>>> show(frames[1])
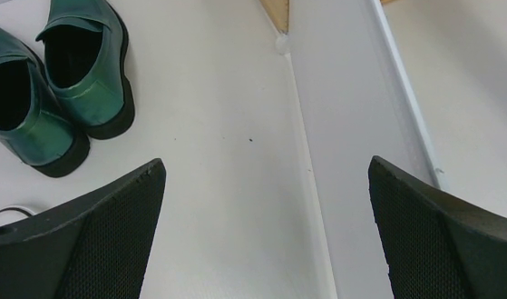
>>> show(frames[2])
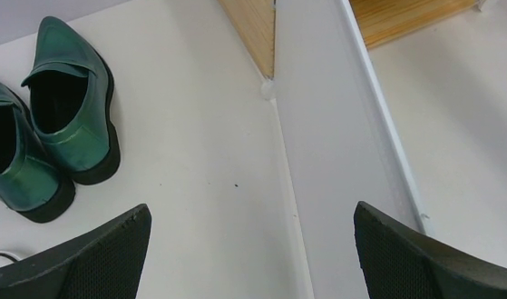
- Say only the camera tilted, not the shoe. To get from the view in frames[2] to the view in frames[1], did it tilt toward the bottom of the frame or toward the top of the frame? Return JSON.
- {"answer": "toward the bottom of the frame"}
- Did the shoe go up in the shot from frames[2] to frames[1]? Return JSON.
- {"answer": "yes"}
